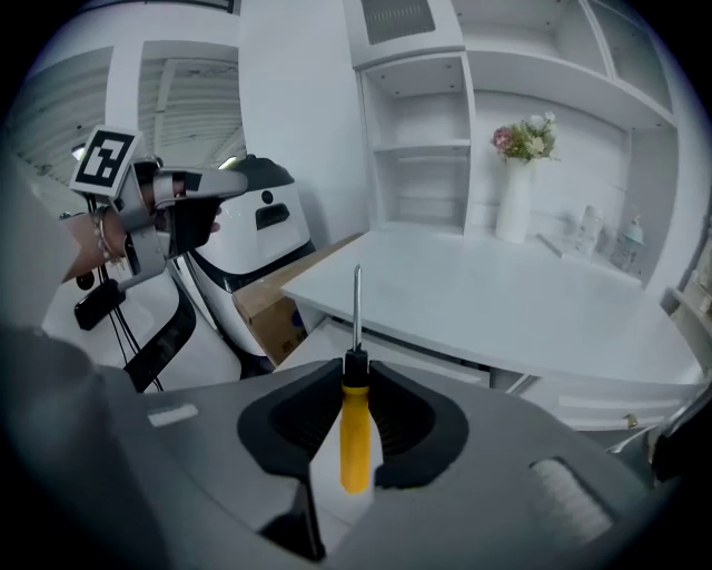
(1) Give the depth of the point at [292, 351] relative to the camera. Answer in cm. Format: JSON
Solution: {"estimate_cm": 46.0}
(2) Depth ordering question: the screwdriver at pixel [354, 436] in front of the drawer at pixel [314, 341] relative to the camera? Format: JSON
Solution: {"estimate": true}
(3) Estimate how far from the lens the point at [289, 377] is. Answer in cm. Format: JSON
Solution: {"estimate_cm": 7.6}
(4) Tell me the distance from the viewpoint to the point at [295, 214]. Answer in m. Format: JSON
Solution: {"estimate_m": 0.706}
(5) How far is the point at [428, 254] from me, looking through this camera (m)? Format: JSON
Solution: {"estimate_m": 0.342}
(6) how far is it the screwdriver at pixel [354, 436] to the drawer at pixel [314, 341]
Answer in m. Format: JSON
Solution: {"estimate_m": 0.250}
